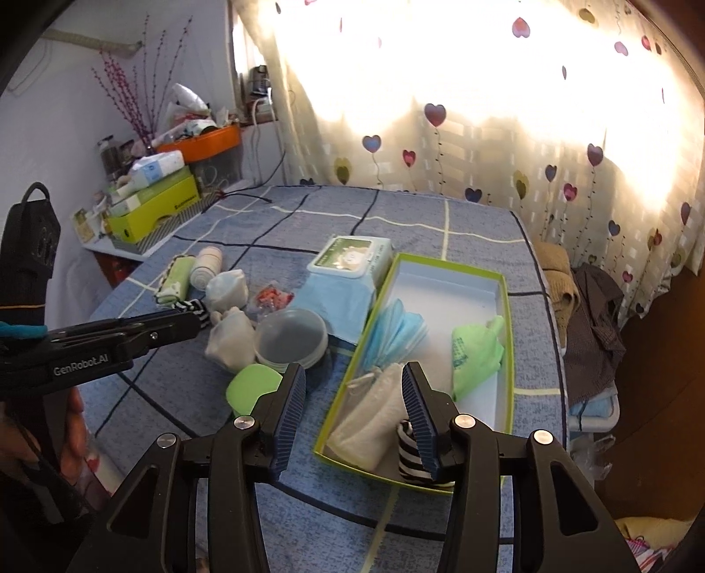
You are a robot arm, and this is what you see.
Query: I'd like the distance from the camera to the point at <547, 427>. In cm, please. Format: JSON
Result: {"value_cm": 19.6}
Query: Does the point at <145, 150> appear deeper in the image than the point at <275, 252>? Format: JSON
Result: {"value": true}
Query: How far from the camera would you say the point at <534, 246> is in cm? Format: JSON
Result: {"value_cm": 55.3}
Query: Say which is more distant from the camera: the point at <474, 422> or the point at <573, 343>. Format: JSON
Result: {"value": "point at <573, 343>"}
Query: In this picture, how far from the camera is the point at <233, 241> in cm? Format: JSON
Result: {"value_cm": 49.5}
